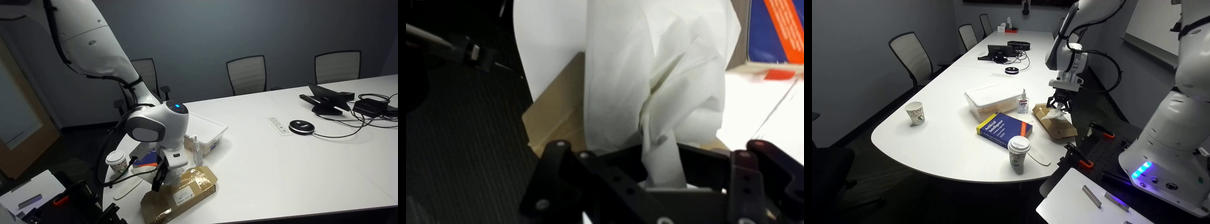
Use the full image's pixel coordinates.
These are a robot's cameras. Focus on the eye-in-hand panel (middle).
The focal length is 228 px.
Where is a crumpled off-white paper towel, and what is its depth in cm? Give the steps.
Location: (679, 93)
Endpoints: (584, 91), (724, 94)
Size in the image = sqrt((724 - 584)^2 + (94 - 91)^2) = 140 px
True size ≈ 8.2 cm
Depth = focal length * true size / size in the image = 228 * 8.2 / 140 = 13.4 cm
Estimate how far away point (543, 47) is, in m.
0.286
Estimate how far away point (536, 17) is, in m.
0.285
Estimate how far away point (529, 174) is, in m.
1.103
